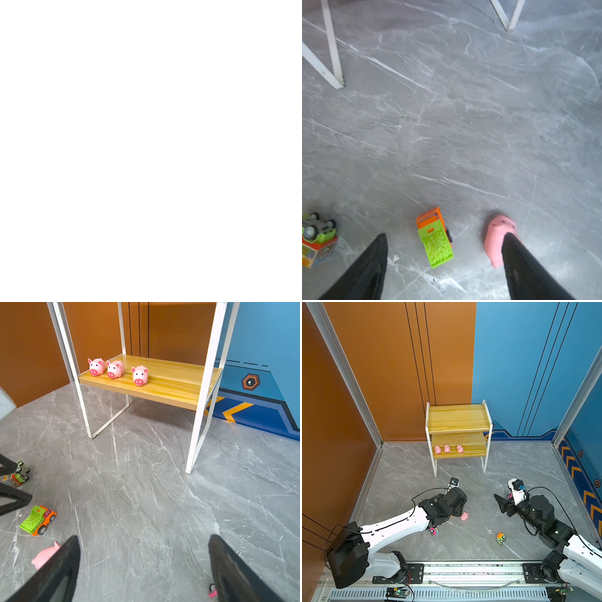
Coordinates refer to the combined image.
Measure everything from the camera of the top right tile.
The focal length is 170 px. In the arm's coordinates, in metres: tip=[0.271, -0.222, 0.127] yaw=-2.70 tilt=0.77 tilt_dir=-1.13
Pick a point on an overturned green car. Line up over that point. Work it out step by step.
Overturned green car: at (310, 233)
Where the gripper would land: (444, 226)
Gap right in the image ≈ -0.139 m
Gap up in the image ≈ -0.006 m
Image right, in the arm's axes = (cos(yaw), sin(yaw)) = (cos(-2.70), sin(-2.70)) = (-0.904, -0.427)
Image up, in the arm's axes = (-sin(yaw), cos(yaw)) = (0.427, -0.904)
Move = gap right × image right + gap up × image up = -0.139 × (-0.904, -0.427) + (-0.006) × (0.427, -0.904) = (0.123, 0.065) m
Target = tip + move = (0.271, -0.222) + (0.123, 0.065) = (0.394, -0.157) m
Length of the move = √(0.123² + 0.065²) = 0.139 m
Lined up before the move (within 0.02 m)? 0.139 ≥ 0.02, so no
